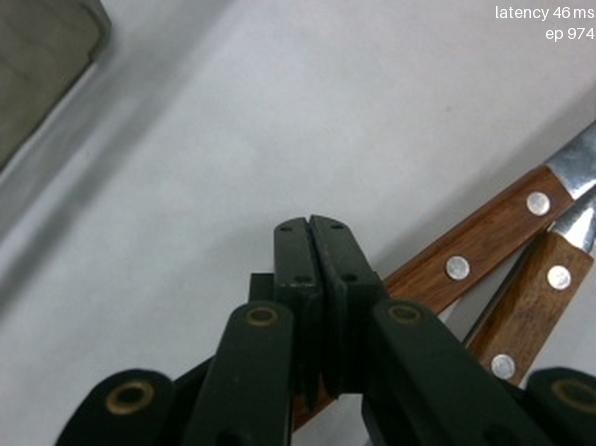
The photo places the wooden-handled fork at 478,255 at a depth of 0.11 m.
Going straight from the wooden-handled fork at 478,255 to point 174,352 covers 0.08 m.
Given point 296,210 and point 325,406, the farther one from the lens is point 296,210.
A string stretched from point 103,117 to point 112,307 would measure 0.05 m.
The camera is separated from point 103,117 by 0.11 m.
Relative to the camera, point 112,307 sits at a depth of 0.10 m.
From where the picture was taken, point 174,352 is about 0.10 m away.
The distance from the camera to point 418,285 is 0.09 m.
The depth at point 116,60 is 0.12 m.
